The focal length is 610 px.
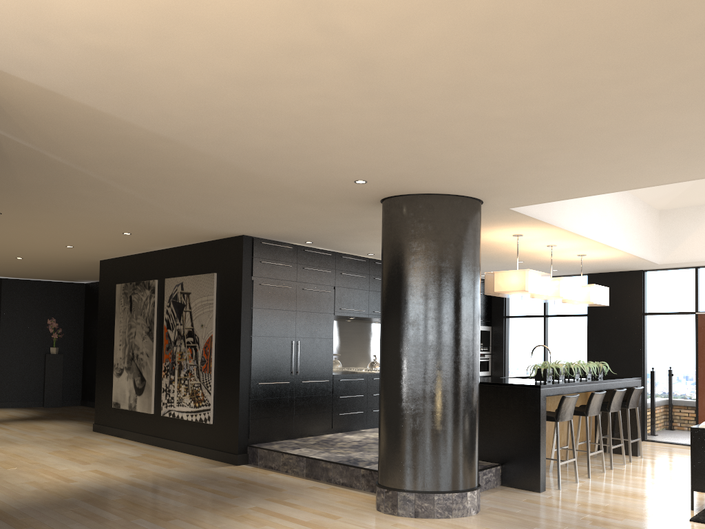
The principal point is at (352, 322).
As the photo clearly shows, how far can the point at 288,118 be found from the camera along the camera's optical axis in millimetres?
3515

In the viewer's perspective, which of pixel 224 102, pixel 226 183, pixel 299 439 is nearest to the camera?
pixel 224 102

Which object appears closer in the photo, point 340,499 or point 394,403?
point 394,403

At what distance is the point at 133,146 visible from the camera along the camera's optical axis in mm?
4070

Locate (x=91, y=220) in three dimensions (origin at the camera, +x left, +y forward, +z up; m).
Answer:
(2.82, 6.56, 1.11)

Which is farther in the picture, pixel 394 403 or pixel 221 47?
pixel 394 403

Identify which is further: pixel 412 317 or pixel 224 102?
pixel 412 317

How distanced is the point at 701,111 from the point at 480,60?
1.43 m

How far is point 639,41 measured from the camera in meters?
2.57

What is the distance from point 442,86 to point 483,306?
856 centimetres

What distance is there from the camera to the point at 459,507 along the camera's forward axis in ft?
16.8

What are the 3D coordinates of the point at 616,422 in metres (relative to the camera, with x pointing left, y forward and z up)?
(-3.67, 8.45, -1.39)

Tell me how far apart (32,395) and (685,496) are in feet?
40.5

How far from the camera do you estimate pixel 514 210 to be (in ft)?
18.9

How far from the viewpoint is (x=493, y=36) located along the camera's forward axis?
2557 mm

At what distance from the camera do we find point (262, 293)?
293 inches

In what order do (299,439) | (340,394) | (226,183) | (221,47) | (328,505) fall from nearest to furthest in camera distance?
(221,47)
(226,183)
(328,505)
(299,439)
(340,394)

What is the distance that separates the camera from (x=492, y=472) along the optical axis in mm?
6216

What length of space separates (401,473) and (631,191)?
5419mm

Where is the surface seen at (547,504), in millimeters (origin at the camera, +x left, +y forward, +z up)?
(-1801, 5609, -1677)

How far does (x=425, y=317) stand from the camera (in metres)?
5.15

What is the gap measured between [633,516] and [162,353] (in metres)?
6.06

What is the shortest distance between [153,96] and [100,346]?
23.7 ft
